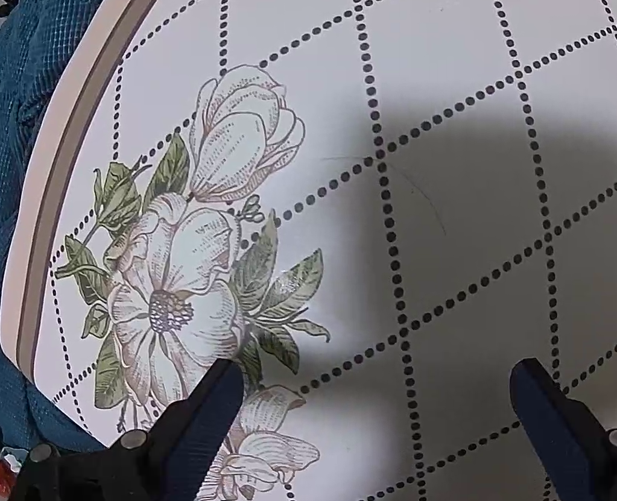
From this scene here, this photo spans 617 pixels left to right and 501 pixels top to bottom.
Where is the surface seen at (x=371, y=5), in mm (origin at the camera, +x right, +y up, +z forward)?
(23, 108, 136)

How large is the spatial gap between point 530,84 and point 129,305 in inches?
8.21

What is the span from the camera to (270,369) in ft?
0.500

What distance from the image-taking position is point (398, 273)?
0.456 feet

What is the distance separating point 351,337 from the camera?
14.4cm

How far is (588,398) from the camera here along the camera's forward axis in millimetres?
121

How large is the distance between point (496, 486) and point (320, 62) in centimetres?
20.8

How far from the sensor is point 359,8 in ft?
0.450

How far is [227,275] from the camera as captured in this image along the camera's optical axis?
154 mm

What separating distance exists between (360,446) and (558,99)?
17.3 cm

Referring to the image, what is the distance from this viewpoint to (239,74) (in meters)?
0.150

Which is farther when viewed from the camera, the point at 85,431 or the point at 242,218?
the point at 85,431

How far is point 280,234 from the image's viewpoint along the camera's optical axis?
0.489 feet

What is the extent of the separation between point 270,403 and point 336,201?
9.1 centimetres

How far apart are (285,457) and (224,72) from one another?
0.178 m

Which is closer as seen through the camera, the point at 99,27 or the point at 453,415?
the point at 453,415

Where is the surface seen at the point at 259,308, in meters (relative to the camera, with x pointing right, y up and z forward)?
(-0.021, -0.024, 0.152)

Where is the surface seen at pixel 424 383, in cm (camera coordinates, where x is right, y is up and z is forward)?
(4.6, -5.4, 13.8)

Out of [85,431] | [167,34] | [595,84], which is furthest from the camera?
[85,431]

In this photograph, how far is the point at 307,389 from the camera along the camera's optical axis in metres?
0.149

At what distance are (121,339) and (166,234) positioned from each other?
62mm

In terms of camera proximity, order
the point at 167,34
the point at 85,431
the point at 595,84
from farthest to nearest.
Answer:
the point at 85,431
the point at 167,34
the point at 595,84

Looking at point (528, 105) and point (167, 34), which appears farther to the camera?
point (167, 34)
